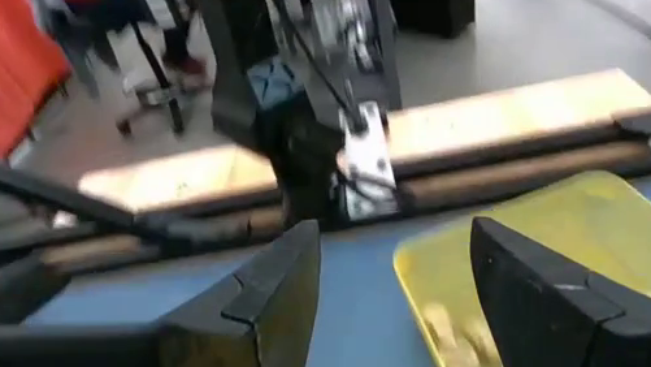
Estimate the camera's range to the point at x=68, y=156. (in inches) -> approx. 92.4in
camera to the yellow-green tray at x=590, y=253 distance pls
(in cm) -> approx. 33.3cm
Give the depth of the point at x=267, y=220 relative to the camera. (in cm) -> approx. 43.9cm
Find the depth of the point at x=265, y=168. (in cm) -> approx. 53.6cm
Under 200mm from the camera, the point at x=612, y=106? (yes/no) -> no
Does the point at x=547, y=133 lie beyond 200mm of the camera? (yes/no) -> yes
